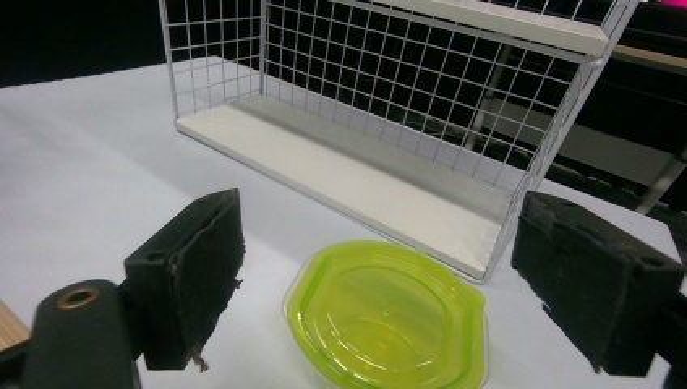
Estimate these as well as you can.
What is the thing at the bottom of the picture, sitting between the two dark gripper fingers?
A plastic container with a lid
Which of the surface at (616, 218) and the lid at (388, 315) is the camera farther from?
the surface at (616, 218)
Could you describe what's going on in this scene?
A gripper with two worn black fingers is held over a pale tabletop, with a clear container topped by a yellow-green lid between them. Behind it stands a white shelf unit with wire grid sides and an empty lower board. The background beyond the table is mostly dark.
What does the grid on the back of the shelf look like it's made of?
Metal wire
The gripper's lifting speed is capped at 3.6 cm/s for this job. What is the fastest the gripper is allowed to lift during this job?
The lifting speed is capped at 3.6 cm/s.
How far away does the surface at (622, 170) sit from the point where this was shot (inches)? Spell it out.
fifty-six inches
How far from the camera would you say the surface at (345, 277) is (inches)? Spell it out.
eight inches
